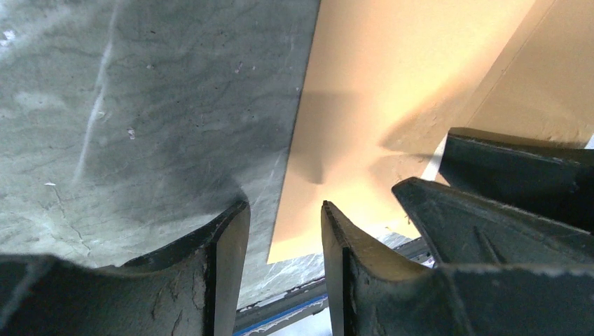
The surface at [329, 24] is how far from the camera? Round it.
Around 10 cm.
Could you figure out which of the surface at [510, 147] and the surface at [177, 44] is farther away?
The surface at [510, 147] sits farther back.
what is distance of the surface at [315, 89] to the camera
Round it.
It's 12 cm away.
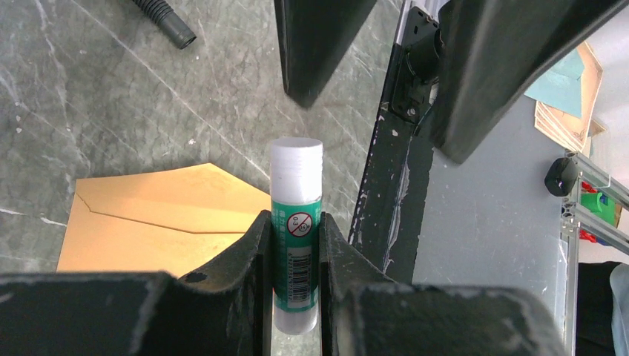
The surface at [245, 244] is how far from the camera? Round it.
Around 10 cm.
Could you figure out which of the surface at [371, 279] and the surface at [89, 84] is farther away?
The surface at [89, 84] sits farther back.
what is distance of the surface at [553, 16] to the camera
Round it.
It's 7 cm away.
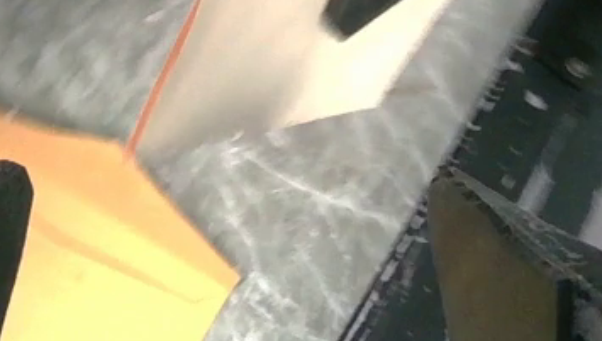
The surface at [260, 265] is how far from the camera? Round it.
Around 49 cm.
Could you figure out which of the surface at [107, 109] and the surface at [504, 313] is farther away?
The surface at [107, 109] sits farther back.
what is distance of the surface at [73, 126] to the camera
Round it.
It's 46 cm away.
